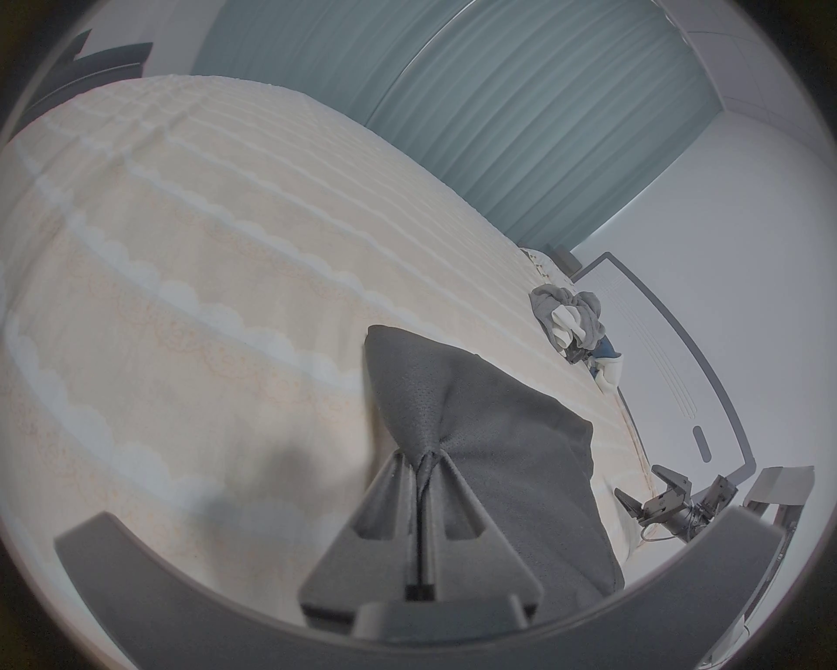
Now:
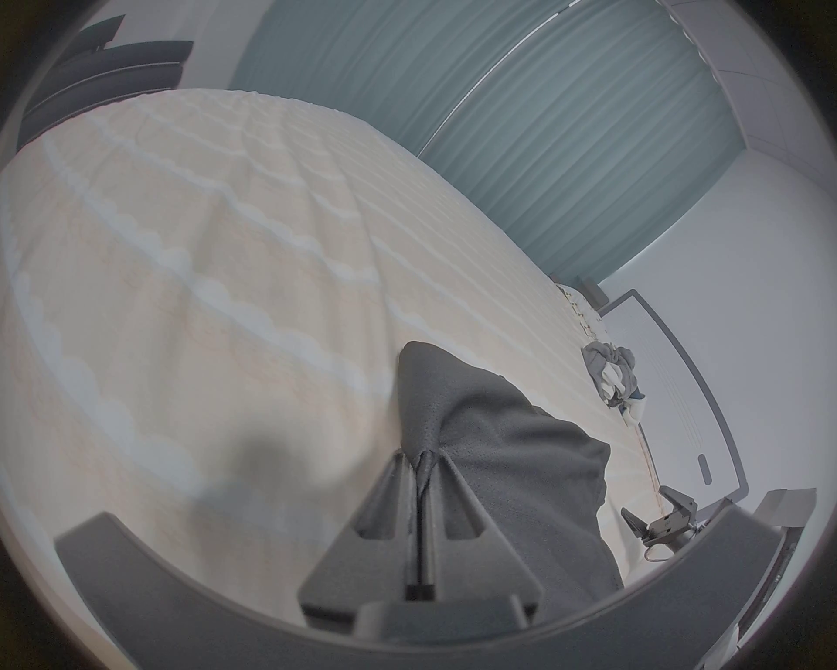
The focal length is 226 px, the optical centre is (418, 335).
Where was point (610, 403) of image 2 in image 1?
[569, 356]
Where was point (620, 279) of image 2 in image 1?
[594, 244]
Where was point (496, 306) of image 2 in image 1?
[329, 190]
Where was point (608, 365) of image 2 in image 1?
[562, 307]
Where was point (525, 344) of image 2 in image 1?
[359, 226]
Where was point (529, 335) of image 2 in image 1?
[389, 228]
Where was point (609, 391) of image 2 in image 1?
[565, 339]
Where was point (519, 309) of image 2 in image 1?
[393, 210]
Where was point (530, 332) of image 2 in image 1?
[395, 228]
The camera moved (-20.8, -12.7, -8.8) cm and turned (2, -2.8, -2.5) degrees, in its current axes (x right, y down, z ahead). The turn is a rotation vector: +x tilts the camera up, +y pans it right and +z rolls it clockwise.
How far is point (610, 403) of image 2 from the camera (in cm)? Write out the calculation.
Match in image 1: (569, 356)
Lens distortion: too large to triangulate
Estimated depth: about 54.7 cm
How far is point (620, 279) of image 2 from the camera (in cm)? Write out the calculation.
Match in image 1: (594, 244)
Lens distortion: too large to triangulate
Estimated depth: about 139.7 cm
